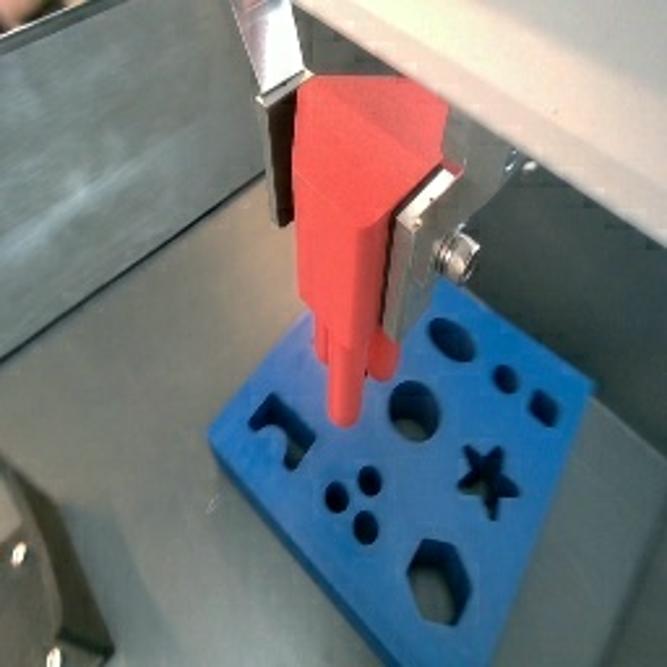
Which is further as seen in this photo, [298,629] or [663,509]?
[663,509]

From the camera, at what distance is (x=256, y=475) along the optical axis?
12.06 inches

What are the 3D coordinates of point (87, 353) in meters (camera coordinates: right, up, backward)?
(-0.252, -0.016, -0.425)

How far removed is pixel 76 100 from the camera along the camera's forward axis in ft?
1.50

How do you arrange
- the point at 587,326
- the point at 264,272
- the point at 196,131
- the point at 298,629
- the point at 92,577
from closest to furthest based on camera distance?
the point at 298,629 < the point at 92,577 < the point at 587,326 < the point at 264,272 < the point at 196,131

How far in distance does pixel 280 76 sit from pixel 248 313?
32.7 cm

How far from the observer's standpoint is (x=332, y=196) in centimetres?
11.4

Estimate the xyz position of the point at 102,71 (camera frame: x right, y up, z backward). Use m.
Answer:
(-0.260, 0.229, -0.469)

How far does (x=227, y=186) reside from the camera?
0.53 m

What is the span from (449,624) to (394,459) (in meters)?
0.10

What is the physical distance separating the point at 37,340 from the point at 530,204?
511 millimetres

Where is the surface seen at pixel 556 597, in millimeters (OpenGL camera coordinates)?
(176, -152, -308)

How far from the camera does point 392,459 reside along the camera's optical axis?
0.31 meters

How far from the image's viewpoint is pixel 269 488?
0.989 feet

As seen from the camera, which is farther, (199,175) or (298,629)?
(199,175)

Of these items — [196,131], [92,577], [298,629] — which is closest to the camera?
[298,629]

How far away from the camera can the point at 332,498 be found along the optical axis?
1.030ft

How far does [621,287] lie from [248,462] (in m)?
0.32

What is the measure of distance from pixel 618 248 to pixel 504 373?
0.12 metres

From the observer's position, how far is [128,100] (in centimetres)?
48.0

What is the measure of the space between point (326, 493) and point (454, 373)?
5.20 inches

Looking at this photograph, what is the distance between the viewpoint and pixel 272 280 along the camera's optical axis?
1.531 feet

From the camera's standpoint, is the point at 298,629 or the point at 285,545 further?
the point at 285,545
